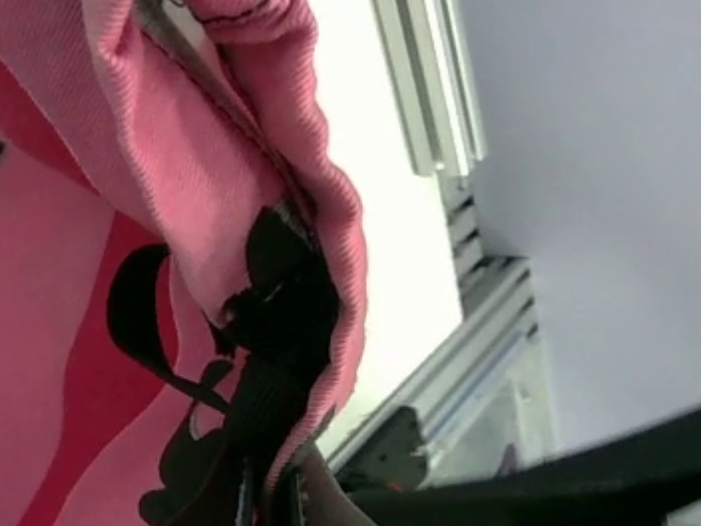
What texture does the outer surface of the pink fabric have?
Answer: Fine diagonal ribbing, like twill.
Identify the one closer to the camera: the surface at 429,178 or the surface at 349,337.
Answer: The surface at 349,337 is the nearer one.
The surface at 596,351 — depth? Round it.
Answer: Roughly 75 centimeters.
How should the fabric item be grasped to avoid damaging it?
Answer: Pinch a fold gently, without tearing.
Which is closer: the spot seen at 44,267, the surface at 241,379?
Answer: the surface at 241,379
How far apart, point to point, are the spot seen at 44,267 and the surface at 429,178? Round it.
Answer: Estimated: 43 centimeters.
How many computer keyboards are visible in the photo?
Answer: There are no computer keyboards visible.
